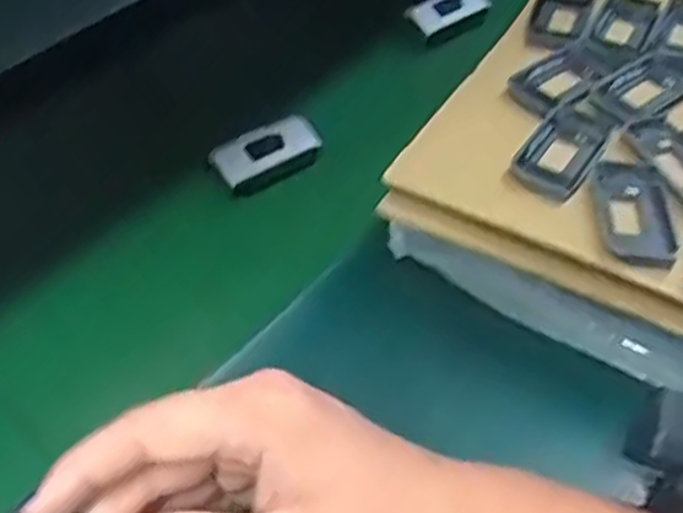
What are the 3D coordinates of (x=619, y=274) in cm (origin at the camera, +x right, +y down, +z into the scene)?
(13.9, 0.9, 45.6)

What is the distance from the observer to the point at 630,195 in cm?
49.1

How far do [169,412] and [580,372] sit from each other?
0.891 ft

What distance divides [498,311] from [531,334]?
0.073ft

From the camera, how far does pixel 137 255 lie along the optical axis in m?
0.594

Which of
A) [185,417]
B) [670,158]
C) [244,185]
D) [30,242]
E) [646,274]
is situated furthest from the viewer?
[30,242]

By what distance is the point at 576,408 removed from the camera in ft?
1.630

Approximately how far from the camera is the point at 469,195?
0.487m

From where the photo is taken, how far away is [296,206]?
59.3 centimetres

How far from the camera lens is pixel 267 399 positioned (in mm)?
305

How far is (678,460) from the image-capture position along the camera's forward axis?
33.5cm

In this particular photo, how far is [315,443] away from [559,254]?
0.210m

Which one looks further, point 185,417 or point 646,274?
point 646,274

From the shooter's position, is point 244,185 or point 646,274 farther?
point 244,185

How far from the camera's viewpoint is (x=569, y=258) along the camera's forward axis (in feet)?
1.522

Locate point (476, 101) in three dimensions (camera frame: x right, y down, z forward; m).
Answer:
(0.080, -0.092, 0.539)

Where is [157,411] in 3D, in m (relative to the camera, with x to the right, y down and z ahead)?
(-0.063, 0.053, 0.305)

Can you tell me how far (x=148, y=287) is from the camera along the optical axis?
22.13 inches

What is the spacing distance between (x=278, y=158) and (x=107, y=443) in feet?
1.078

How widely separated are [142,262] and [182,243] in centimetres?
2.9

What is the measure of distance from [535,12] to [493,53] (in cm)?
5.2

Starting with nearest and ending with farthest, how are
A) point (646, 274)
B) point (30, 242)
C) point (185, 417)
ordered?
point (185, 417) < point (646, 274) < point (30, 242)
